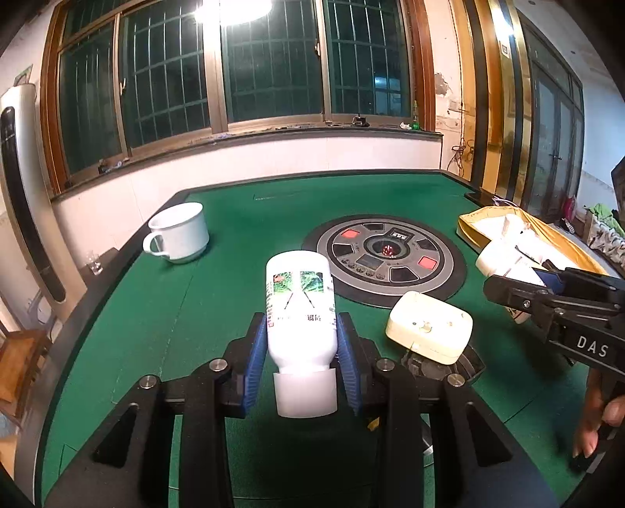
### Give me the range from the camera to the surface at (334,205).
around 45.4 cm

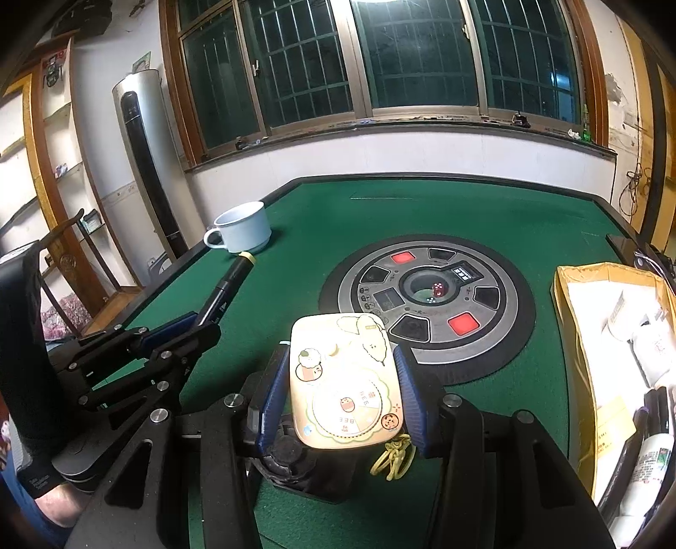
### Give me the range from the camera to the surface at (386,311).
around 24.1 cm

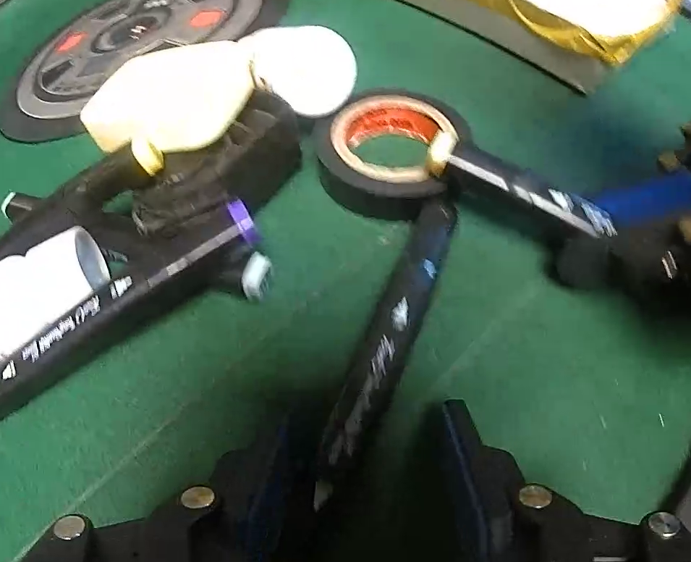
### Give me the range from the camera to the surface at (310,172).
around 17.7 cm

